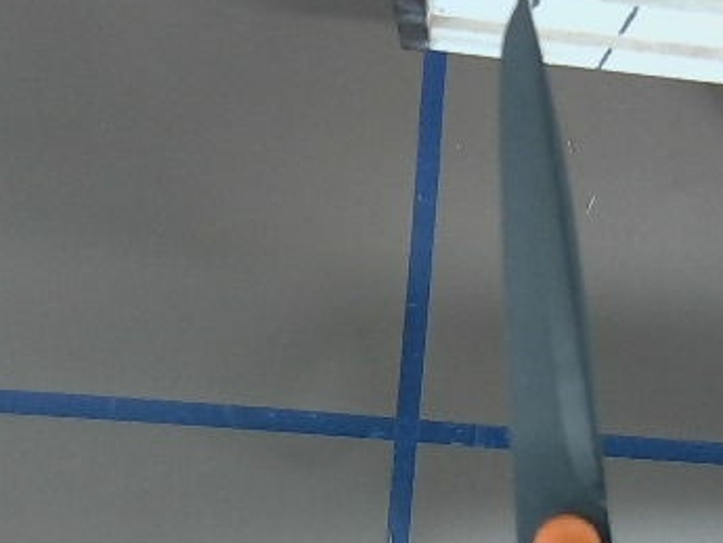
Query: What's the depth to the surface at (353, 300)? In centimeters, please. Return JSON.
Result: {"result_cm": 42.0}
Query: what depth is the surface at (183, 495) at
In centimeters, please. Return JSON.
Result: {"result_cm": 41.6}
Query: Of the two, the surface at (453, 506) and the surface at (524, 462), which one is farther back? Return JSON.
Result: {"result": "surface at (453, 506)"}
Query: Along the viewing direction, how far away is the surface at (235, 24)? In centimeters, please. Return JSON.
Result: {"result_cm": 42.5}
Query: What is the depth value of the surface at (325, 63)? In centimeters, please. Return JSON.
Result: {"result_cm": 42.4}
